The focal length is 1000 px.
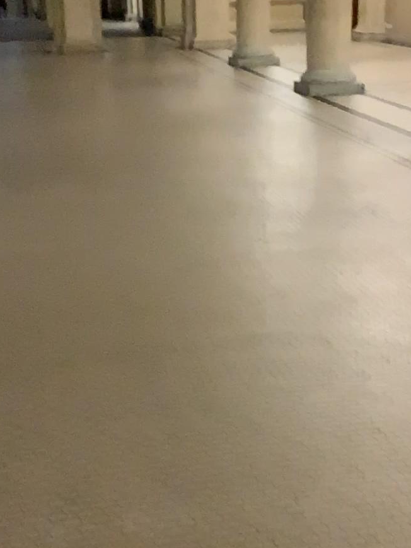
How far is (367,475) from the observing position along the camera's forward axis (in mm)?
3013

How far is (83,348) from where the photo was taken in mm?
4103

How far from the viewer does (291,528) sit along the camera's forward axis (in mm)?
2742

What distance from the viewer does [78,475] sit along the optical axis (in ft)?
10.1

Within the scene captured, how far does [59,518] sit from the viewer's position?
282 centimetres

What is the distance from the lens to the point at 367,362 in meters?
3.88

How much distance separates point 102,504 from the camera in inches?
114

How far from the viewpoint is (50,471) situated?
310 centimetres

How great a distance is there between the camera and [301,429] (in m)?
3.34
